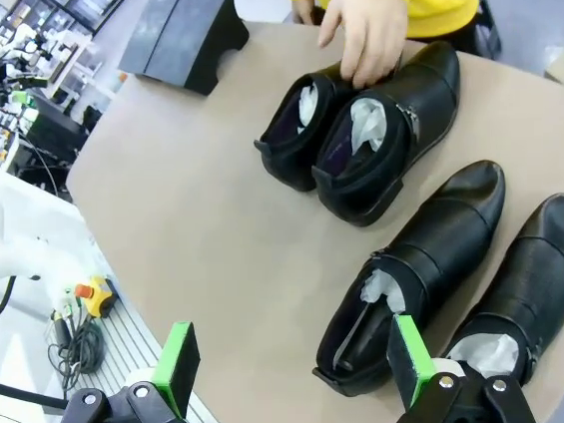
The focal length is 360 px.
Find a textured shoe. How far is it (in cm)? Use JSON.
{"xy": [290, 144], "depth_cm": 40.9}
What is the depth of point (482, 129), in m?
0.373
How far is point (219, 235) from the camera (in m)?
0.530
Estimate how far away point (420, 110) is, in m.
0.348
